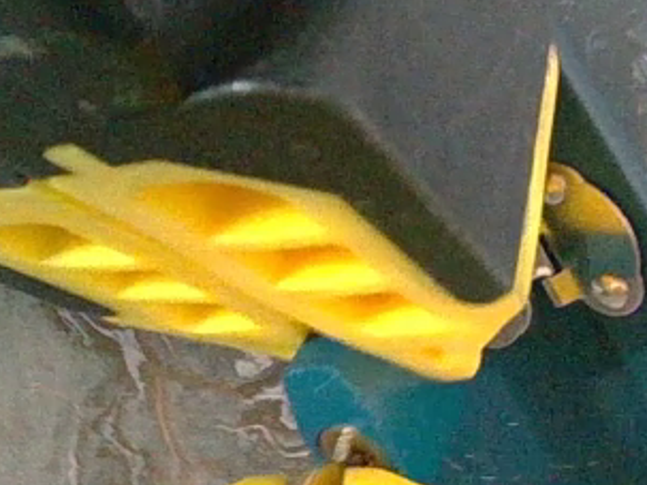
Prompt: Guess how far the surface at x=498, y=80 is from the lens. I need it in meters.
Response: 0.07

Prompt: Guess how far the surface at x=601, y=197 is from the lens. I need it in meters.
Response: 0.10

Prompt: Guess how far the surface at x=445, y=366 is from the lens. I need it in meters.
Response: 0.09

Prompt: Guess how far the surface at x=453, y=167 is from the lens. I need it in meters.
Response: 0.06

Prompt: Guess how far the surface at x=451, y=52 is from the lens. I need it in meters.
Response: 0.06

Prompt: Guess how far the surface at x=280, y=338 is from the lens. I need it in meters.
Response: 0.10

